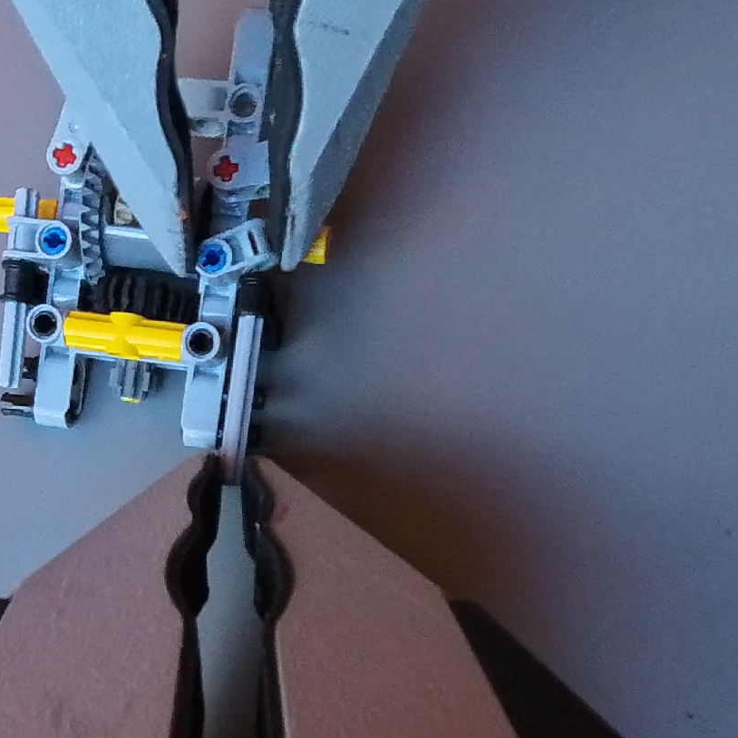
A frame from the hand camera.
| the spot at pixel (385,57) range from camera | 126 mm. |
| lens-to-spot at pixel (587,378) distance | 167 mm. |
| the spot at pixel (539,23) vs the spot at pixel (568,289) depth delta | 30 mm. |
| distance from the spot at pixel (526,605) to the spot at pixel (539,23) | 139 mm. |
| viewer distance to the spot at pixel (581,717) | 78 mm. |
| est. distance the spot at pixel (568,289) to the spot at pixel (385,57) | 71 mm. |
